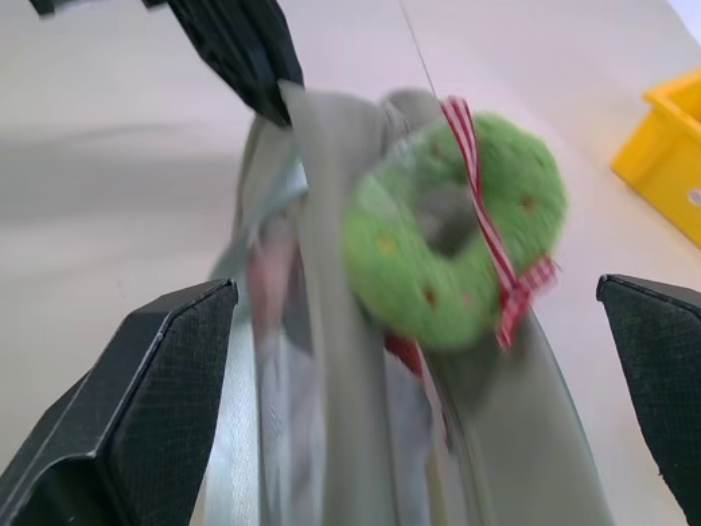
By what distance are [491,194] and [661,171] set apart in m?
0.353

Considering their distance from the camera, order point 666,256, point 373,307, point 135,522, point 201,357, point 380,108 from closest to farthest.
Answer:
point 135,522 < point 201,357 < point 373,307 < point 380,108 < point 666,256

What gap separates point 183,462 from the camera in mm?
75

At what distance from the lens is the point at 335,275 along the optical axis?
0.493ft

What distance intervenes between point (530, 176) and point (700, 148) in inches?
13.14

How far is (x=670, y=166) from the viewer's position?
425 millimetres

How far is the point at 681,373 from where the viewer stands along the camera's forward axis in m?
0.075

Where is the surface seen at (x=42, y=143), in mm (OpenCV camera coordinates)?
(-197, -77, 344)

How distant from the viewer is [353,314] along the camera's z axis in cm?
14.3

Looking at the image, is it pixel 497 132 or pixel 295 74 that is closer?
pixel 497 132

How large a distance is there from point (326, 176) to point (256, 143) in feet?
0.250

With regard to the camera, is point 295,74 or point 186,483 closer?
point 186,483

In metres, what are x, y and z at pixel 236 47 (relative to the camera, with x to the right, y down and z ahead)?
(-0.043, -0.081, 0.202)

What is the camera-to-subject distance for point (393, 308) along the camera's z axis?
14.2cm

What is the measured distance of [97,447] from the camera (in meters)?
0.057

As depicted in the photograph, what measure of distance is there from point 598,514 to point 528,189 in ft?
0.290

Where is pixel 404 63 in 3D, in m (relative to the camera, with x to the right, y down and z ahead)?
(0.051, -0.190, 0.506)

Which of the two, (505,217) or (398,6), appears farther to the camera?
(398,6)

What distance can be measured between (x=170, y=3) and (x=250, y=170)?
72 mm

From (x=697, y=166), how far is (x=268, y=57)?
366 millimetres

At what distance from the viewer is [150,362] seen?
0.068m

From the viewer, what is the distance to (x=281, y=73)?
0.209 meters

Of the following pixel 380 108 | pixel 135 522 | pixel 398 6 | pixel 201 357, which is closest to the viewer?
pixel 135 522
